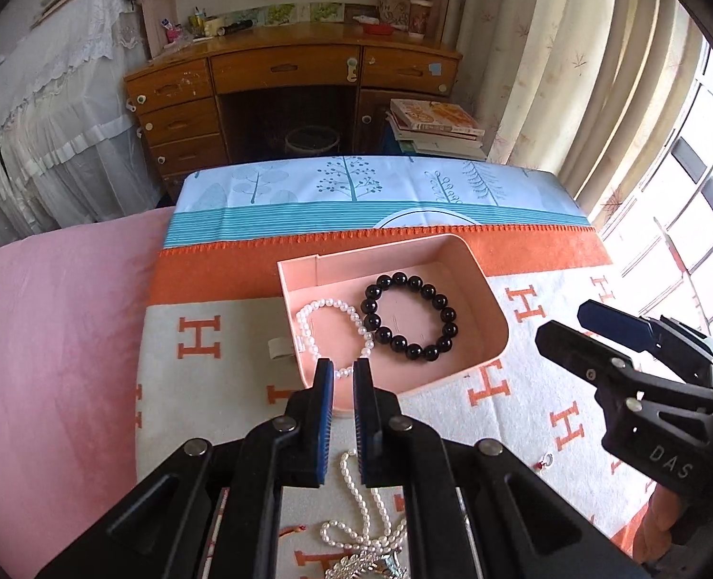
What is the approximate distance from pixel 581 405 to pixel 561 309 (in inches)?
4.73

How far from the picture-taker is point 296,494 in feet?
0.622

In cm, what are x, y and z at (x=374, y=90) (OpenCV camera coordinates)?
(7.0, -68.3, 83.5)

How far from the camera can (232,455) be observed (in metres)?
0.062

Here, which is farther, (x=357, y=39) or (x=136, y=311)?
(x=357, y=39)

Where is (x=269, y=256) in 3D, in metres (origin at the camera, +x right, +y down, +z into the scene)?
(-0.092, -0.035, 0.301)

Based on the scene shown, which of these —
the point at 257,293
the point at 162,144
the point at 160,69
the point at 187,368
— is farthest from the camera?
the point at 162,144

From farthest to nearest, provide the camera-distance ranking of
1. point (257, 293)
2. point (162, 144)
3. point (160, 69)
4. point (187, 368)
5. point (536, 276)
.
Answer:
point (162, 144) → point (160, 69) → point (536, 276) → point (257, 293) → point (187, 368)

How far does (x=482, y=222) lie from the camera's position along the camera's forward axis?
0.358 meters

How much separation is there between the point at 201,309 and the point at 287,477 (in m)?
0.246

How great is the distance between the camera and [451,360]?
0.256 meters

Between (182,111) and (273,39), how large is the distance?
1.354 ft

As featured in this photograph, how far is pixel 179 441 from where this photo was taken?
19.7cm

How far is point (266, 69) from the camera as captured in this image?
718 mm

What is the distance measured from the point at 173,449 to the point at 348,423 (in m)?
0.160

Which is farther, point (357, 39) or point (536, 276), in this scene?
point (357, 39)

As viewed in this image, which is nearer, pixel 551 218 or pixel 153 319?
pixel 153 319

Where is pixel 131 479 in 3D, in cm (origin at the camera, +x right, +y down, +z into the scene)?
(-31.5, 27.4, 25.4)

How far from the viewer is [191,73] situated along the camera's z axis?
0.654 metres

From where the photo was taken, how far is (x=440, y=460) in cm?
5.8

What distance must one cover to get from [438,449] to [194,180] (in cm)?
44.4

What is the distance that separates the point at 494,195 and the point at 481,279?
209mm

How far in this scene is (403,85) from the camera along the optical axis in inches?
32.51
